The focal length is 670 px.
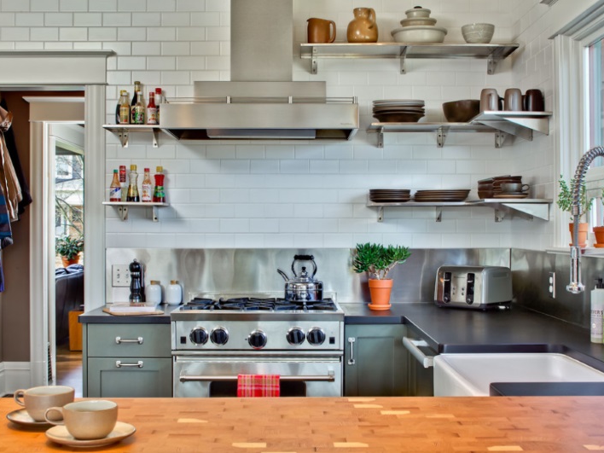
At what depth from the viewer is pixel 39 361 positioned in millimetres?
5241

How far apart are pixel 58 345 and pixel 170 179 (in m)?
3.74

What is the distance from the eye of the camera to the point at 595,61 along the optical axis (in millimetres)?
3183

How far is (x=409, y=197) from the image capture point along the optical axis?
12.5ft

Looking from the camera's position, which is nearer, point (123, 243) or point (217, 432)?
point (217, 432)

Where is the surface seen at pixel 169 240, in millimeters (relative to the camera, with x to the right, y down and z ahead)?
(-782, 81, 3978)

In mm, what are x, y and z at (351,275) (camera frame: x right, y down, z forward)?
(294, 291, 3955)

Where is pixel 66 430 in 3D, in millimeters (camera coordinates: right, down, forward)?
(-433, 374, 1240)

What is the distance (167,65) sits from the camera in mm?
3968

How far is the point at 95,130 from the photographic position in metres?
3.96

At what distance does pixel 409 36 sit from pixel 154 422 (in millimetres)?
2937

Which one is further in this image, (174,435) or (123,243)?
(123,243)

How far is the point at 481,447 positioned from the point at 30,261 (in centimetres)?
480

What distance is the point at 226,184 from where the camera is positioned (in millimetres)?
3973

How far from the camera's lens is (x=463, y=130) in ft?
12.9

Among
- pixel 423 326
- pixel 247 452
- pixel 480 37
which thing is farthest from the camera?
pixel 480 37

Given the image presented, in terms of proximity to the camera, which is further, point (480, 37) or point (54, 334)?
point (54, 334)

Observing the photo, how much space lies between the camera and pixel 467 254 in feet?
13.1

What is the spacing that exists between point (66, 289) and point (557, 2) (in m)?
5.29

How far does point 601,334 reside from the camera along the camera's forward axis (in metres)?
2.54

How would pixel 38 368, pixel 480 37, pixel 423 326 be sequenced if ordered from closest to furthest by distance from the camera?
1. pixel 423 326
2. pixel 480 37
3. pixel 38 368

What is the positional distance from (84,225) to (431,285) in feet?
6.85

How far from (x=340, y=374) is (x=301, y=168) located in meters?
1.29
